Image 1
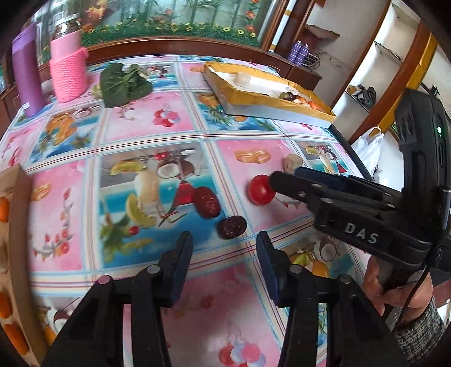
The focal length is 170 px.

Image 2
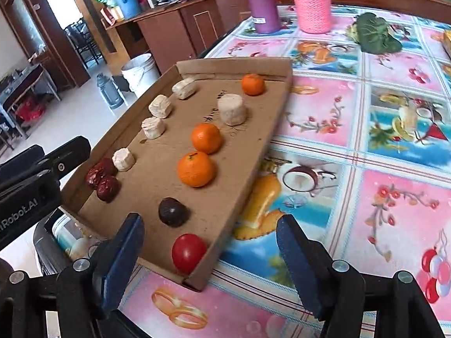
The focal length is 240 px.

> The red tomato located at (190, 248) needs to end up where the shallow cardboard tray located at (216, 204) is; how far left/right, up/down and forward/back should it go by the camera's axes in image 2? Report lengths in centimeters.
2.0 cm to the right, then 2.2 cm up, then 5.4 cm forward
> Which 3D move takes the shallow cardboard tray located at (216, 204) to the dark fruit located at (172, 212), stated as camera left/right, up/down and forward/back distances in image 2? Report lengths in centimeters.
3.8 cm to the left, then 0.5 cm down, then 1.3 cm back
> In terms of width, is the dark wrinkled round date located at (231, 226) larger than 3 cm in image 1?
Nope
